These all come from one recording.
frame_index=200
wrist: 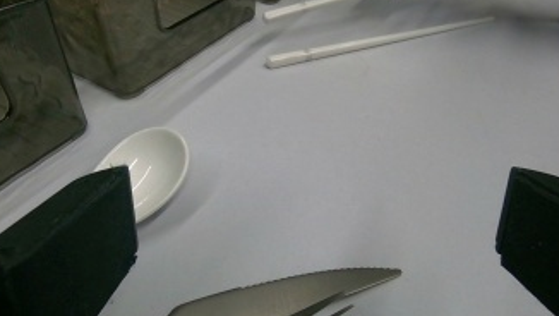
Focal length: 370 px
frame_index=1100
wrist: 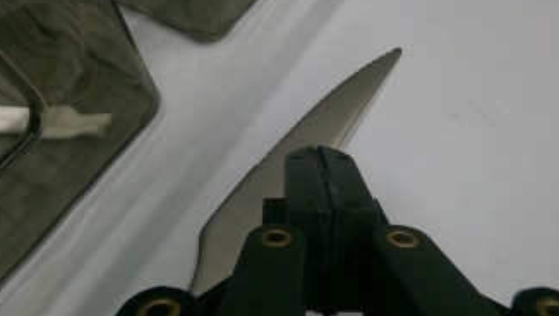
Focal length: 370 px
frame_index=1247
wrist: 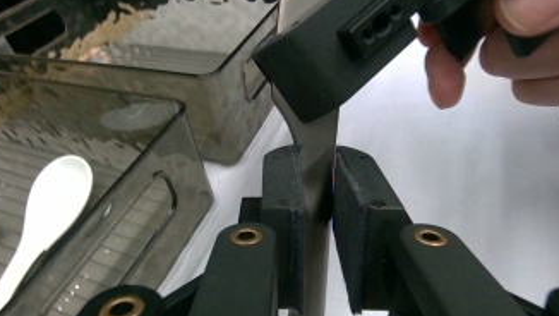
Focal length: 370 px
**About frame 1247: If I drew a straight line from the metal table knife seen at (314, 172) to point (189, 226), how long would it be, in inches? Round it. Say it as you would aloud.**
Six inches

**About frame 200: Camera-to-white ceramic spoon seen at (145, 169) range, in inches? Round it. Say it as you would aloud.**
Seven inches

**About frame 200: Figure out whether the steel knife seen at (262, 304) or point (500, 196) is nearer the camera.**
The steel knife seen at (262, 304)

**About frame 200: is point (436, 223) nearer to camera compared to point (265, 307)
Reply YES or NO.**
NO

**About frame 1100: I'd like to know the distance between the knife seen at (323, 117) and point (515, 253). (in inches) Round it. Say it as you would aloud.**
Three inches

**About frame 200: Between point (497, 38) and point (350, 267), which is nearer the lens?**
Point (350, 267)

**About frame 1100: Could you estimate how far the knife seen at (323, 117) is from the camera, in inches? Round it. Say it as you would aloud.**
Four inches

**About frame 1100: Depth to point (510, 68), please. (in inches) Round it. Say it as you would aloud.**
Five inches

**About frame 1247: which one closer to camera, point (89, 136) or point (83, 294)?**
Point (83, 294)

